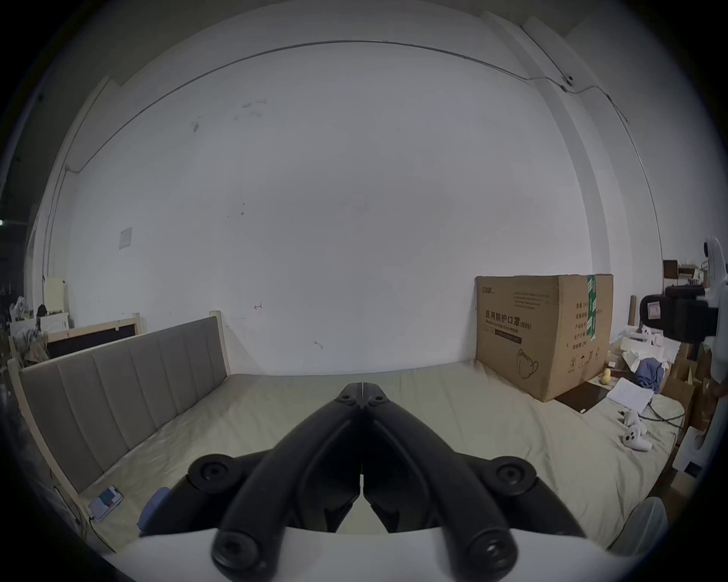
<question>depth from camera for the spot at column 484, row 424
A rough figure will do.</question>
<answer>Approx. 0.56 m</answer>
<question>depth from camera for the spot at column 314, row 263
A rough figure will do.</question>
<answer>Approx. 1.12 m</answer>
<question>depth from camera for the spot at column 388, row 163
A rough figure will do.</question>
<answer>Approx. 1.11 m</answer>
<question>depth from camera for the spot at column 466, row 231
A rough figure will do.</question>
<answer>Approx. 1.15 m</answer>
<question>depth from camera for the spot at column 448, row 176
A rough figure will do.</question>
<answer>Approx. 1.13 m</answer>
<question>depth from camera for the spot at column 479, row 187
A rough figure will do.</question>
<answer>Approx. 1.14 m</answer>
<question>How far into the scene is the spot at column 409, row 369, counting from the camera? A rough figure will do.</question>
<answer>Approx. 1.13 m</answer>
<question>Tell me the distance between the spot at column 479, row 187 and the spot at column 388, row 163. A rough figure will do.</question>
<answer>Approx. 0.60 m</answer>
